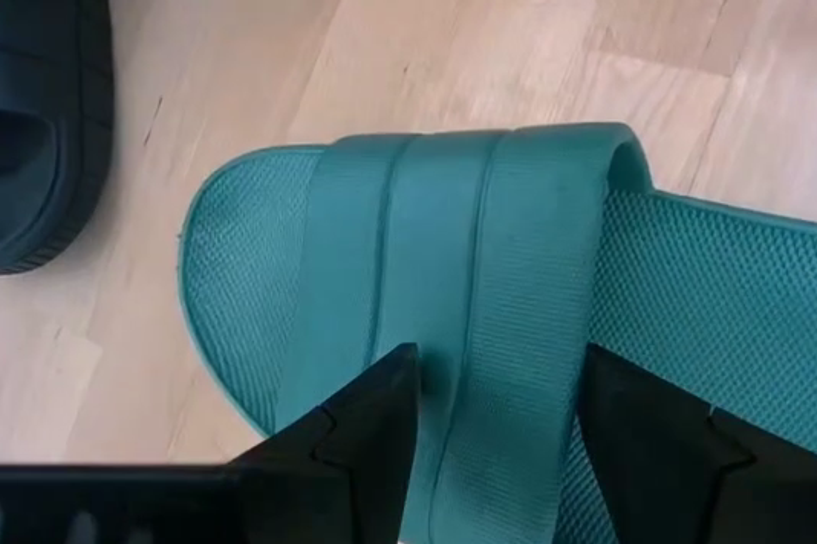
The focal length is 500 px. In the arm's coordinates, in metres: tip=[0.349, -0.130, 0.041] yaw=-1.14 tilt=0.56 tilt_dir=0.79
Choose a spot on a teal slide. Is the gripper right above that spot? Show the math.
Teal slide: at (487, 245)
Where the gripper would land: (484, 366)
Gap right in the image ~ 0.002 m
Gap up in the image ~ 0.024 m
Image right, in the arm's axes = (cos(yaw), sin(yaw)) = (cos(-1.14), sin(-1.14)) = (0.418, -0.909)
Image up, in the arm's axes = (-sin(yaw), cos(yaw)) = (0.909, 0.418)
Move = gap right * image right + gap up * image up = 0.002 * (0.418, -0.909) + 0.024 * (0.909, 0.418) = (0.023, 0.008) m
Goal = tip + move = (0.349, -0.130) + (0.023, 0.008) = (0.372, -0.122) m
Distance to move = sqrt(0.023**2 + 0.008**2) = 0.024 m
Lined up (within 0.02 m)? 0.024 >= 0.02, so no
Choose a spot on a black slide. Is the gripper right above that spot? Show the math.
Black slide: at (28, 48)
Where the gripper would land: (484, 366)
Gap right in the image ~ -0.166 m
Gap up in the image ~ 0.115 m
Image right, in the arm's axes = (cos(yaw), sin(yaw)) = (cos(-1.14), sin(-1.14)) = (0.418, -0.909)
Image up, in the arm's axes = (-sin(yaw), cos(yaw)) = (0.909, 0.418)
Move = gap right * image right + gap up * image up = -0.166 * (0.418, -0.909) + 0.115 * (0.909, 0.418) = (0.035, 0.199) m
Goal = tip + move = (0.349, -0.130) + (0.035, 0.199) = (0.384, 0.069) m
Distance to move = sqrt(0.035**2 + 0.199**2) = 0.202 m
Lined up (within 0.02 m)? 0.202 >= 0.02, so no
